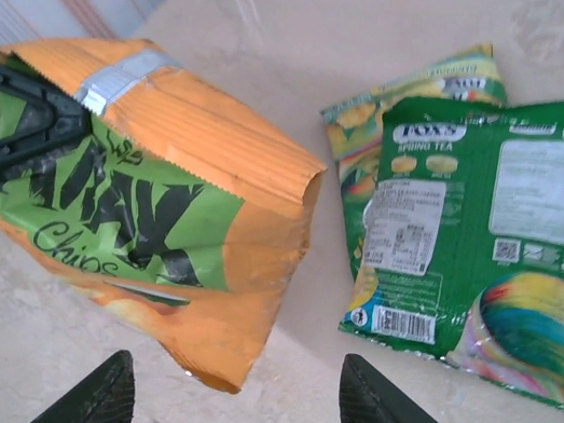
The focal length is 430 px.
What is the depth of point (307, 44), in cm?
43.5
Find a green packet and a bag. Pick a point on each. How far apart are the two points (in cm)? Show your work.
Green packet: pixel (470, 276), depth ≈ 23.5 cm
Bag: pixel (174, 217), depth ≈ 12.9 cm
Offset in the image plane ≈ 15.3 cm
Depth offset = 23.5 - 12.9 = 10.6 cm
Distance = √(offset in the image plane² + depth offset²) = √(15.3² + 10.6²) = 18.6 cm
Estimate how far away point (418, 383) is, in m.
0.25
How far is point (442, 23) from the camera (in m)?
0.38
